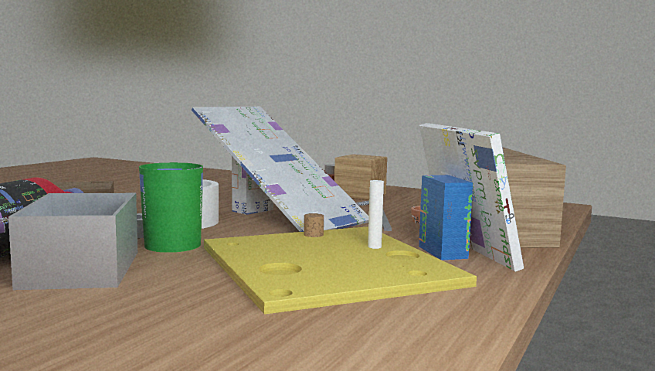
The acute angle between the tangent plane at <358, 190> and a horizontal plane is 90°.
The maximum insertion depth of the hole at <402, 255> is 0.5 centimeters.
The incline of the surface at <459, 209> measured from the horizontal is 90°.
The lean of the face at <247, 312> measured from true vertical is 90°.
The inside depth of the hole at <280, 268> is 0.7 centimeters.
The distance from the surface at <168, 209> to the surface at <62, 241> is 13.1 centimeters.
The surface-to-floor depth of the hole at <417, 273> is 0.4 centimeters.
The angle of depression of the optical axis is 9°.
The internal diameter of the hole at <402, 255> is 3.3 centimeters.
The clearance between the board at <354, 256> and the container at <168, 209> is 0.6 centimeters.
